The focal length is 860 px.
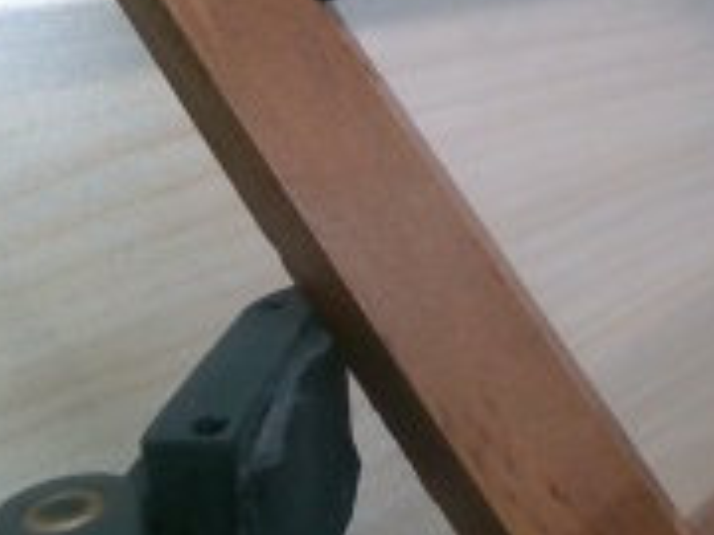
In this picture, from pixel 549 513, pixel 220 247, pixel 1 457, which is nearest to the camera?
pixel 549 513

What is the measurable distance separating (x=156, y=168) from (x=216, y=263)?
24 millimetres

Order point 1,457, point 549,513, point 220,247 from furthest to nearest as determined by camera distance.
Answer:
point 220,247, point 1,457, point 549,513

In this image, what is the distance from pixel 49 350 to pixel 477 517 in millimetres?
85

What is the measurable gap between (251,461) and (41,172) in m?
0.11

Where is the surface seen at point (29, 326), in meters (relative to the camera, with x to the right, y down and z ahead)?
(-0.050, 0.009, 0.143)

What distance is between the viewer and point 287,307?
3.64 inches

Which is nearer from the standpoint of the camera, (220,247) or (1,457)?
(1,457)

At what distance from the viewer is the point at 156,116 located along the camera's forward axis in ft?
0.59

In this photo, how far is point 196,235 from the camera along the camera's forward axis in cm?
16.3

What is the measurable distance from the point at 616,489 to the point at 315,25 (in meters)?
0.06

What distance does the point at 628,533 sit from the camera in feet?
0.27

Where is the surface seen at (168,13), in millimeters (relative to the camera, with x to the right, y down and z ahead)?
(-18, -25, 91)

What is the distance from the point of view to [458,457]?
0.257 ft

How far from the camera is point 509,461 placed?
8.0 centimetres

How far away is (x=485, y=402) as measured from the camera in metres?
0.08

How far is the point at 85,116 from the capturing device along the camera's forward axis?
0.572ft

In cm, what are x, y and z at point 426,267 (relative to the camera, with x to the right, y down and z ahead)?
(0.7, 0.0, 8.8)

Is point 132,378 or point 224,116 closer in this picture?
point 224,116

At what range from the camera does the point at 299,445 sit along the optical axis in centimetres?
8.0

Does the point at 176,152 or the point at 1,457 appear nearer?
the point at 1,457

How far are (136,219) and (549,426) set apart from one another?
0.10m
